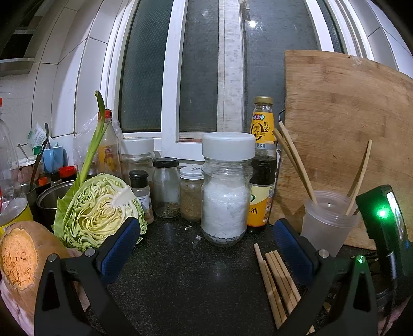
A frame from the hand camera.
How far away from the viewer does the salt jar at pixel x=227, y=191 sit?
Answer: roughly 8.6 inches
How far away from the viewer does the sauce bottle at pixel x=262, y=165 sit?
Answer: roughly 9.6 inches
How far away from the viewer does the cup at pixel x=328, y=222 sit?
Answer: roughly 5.7 inches
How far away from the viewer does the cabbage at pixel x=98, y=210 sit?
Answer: roughly 8.0 inches
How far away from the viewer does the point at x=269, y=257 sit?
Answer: roughly 8.1 inches
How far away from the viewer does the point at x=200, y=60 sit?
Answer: roughly 12.1 inches
